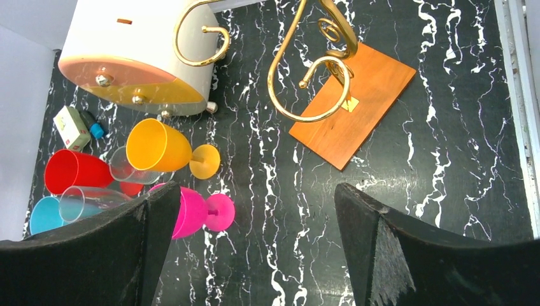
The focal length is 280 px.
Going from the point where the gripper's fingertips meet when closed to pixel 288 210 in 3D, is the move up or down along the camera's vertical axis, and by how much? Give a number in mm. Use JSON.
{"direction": "down", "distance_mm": 83}

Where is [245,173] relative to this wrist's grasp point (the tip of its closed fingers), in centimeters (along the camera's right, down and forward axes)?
(-4.2, 1.7, 40.2)

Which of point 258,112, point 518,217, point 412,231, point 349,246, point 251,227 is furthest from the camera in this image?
point 258,112

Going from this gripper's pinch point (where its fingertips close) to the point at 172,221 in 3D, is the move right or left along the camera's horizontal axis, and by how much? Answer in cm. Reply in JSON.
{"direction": "left", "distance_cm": 4.1}

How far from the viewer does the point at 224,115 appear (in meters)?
0.594

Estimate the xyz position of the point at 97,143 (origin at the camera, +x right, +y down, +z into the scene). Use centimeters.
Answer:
(-44.4, -3.1, 70.4)

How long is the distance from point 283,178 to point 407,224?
0.439 meters

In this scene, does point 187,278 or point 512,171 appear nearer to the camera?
point 512,171

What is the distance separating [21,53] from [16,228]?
1.616 feet

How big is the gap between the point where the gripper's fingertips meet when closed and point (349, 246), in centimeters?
5.5

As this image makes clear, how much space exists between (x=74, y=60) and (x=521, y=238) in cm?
70.0

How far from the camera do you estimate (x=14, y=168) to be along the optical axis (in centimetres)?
75.1

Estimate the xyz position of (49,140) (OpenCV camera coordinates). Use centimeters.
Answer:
(-62.2, -4.3, 76.9)

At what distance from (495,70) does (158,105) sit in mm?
594

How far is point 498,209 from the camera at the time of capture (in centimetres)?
40.3

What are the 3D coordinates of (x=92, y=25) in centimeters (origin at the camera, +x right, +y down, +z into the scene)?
(-26.3, -19.3, 40.2)

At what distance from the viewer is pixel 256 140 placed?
0.557m

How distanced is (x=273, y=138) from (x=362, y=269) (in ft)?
1.464

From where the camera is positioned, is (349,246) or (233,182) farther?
(233,182)

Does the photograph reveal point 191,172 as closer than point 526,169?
No

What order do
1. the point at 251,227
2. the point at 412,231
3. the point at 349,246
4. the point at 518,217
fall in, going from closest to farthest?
the point at 412,231 < the point at 349,246 < the point at 518,217 < the point at 251,227

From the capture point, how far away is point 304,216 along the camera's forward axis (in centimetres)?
49.6

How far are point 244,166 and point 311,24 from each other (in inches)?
12.71

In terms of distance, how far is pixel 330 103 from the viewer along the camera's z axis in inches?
19.63

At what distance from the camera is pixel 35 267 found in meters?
0.057

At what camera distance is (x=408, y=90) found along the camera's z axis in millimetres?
478

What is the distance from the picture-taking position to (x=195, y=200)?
418mm
